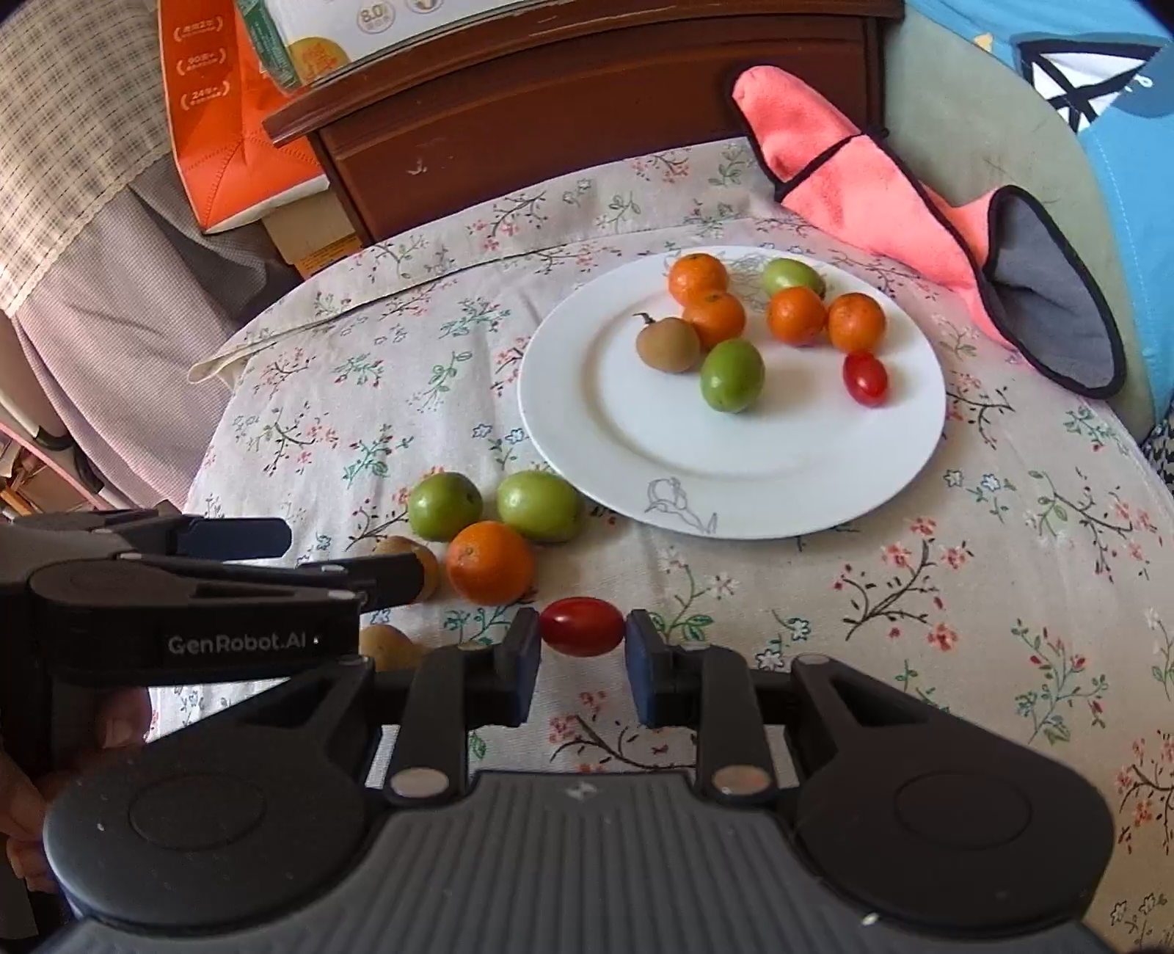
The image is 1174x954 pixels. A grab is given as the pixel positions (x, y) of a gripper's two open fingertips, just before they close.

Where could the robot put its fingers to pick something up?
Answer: [[678, 398], [787, 396]]

